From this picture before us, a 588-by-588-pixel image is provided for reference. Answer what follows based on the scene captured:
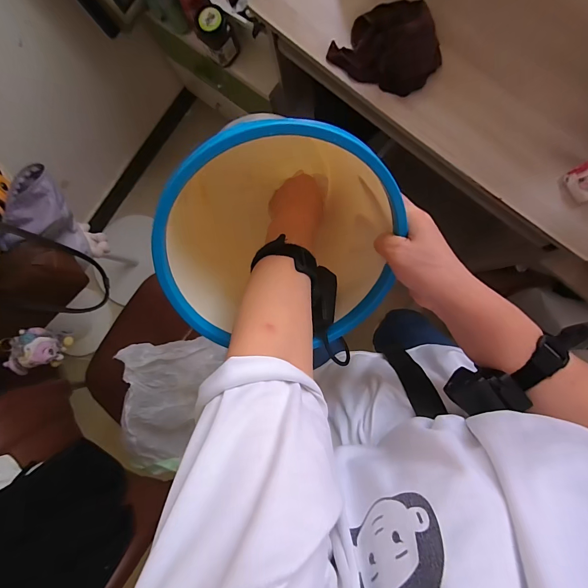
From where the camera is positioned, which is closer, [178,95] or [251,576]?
[251,576]

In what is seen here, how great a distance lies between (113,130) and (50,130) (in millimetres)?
239

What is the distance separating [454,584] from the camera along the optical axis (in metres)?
0.13

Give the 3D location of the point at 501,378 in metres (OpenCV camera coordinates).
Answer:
(0.173, 0.071, 0.274)

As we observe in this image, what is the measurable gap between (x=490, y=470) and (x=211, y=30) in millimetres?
1006

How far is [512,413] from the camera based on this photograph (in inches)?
9.28

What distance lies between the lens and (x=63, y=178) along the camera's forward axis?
1238 millimetres

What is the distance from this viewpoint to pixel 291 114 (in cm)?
98.6

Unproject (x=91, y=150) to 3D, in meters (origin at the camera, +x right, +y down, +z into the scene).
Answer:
(-0.799, -0.561, 1.311)

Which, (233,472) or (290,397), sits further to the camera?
(290,397)

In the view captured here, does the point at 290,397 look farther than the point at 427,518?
Yes

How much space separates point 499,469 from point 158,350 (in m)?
0.76

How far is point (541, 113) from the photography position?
1.936 ft

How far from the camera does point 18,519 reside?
0.55 metres

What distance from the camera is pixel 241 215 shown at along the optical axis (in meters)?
0.54

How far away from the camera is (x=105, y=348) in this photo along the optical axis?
921 mm

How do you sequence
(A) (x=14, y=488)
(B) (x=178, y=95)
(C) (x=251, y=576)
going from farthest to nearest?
(B) (x=178, y=95), (A) (x=14, y=488), (C) (x=251, y=576)

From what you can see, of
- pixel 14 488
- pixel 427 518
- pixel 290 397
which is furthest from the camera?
pixel 14 488

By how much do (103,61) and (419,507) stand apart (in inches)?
62.71

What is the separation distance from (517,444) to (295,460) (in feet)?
0.44

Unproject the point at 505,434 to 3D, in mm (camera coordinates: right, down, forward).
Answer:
(135, 90, 208)

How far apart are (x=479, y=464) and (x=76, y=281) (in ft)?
2.99

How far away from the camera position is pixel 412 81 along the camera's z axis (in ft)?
1.94
